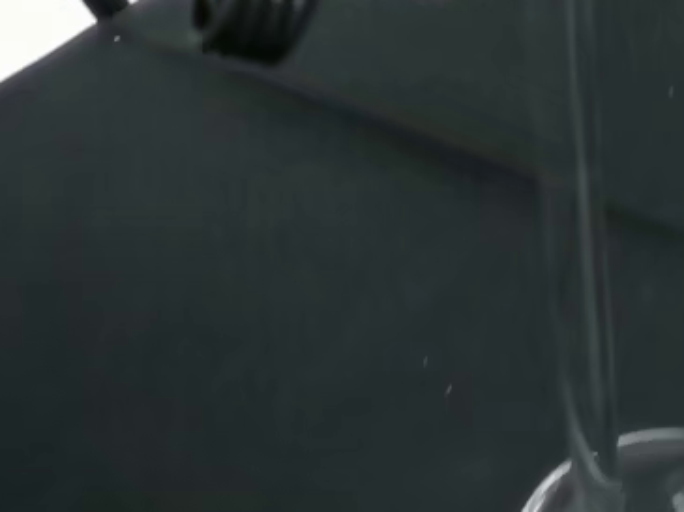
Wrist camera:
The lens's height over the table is 0.285 meters.
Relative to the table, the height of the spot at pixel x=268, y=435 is 0.000 meters.
